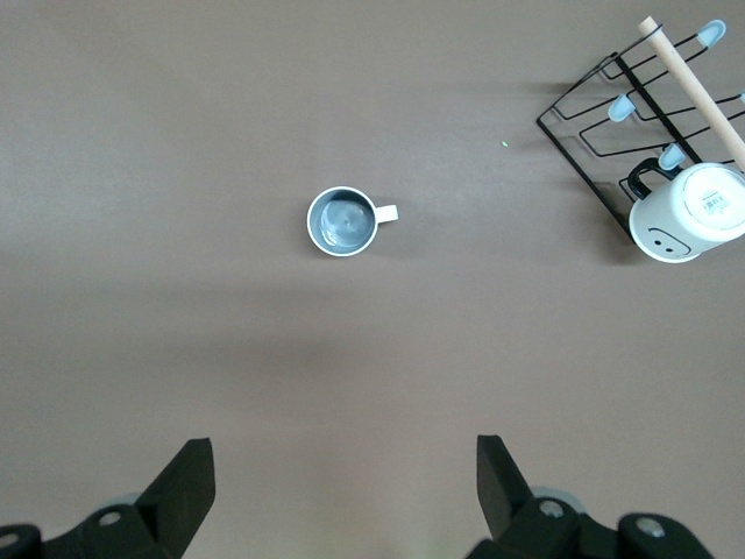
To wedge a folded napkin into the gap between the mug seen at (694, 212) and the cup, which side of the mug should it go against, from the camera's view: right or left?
left
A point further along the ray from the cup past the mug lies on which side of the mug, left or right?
right
